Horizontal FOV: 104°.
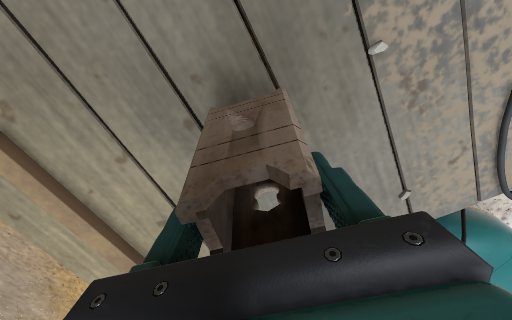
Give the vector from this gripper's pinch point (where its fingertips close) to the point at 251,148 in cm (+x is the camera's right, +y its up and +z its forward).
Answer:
(-0.4, 2.0, -4.0)

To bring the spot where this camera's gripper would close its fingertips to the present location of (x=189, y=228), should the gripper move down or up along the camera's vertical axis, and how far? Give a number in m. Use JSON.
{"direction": "down", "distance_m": 0.024}

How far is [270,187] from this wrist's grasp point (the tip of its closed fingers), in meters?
0.056

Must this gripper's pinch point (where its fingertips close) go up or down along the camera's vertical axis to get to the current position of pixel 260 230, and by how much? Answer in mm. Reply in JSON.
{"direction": "down", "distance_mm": 36}

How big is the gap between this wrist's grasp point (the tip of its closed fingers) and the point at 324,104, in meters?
0.158

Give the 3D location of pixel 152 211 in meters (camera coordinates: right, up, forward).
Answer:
(-0.166, -0.082, 0.322)

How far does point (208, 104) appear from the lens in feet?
0.836

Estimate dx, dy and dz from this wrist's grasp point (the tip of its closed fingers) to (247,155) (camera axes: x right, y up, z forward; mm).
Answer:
(-6, 16, -46)

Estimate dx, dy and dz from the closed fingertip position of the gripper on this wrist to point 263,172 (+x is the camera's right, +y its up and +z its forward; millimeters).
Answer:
(2, 8, -57)

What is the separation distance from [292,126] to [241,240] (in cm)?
8.3

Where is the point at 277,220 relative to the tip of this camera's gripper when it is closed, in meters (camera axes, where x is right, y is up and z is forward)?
(0.014, -0.031, -0.006)

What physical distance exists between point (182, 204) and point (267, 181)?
13.2 centimetres

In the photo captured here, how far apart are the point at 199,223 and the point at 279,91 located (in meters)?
0.159

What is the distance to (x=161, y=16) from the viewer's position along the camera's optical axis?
217 millimetres

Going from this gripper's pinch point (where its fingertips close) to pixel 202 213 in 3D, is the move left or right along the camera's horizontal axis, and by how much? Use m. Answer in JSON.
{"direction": "left", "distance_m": 0.028}

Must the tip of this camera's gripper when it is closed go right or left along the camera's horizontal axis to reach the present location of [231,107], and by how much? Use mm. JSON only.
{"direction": "left", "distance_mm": 27}

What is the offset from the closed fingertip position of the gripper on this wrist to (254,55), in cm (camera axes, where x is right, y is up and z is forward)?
(-0.3, 13.4, 8.1)

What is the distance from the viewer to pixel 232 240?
0.457ft

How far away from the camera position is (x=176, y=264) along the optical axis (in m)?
0.066

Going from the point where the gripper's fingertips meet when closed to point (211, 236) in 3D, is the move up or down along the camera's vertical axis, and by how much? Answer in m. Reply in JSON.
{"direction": "down", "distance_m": 0.029}
